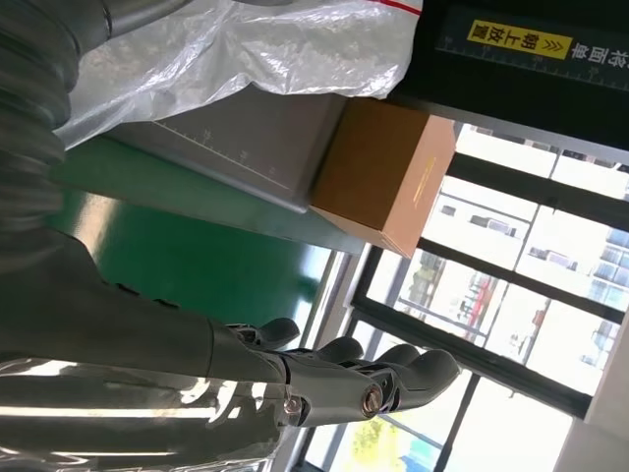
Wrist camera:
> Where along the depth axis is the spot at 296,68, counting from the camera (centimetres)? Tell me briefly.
28 cm or so.
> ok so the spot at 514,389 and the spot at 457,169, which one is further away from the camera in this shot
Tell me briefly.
Probably the spot at 457,169.
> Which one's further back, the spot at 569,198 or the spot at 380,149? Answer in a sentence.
The spot at 569,198 is further.
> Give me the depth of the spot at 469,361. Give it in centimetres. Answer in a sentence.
I'd say 297 cm.
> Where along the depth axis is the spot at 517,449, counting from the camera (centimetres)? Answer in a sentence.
It's roughly 271 cm from the lens.
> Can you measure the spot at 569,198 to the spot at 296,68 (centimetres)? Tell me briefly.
319 cm or so.
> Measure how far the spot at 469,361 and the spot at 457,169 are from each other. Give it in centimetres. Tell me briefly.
approx 147 cm
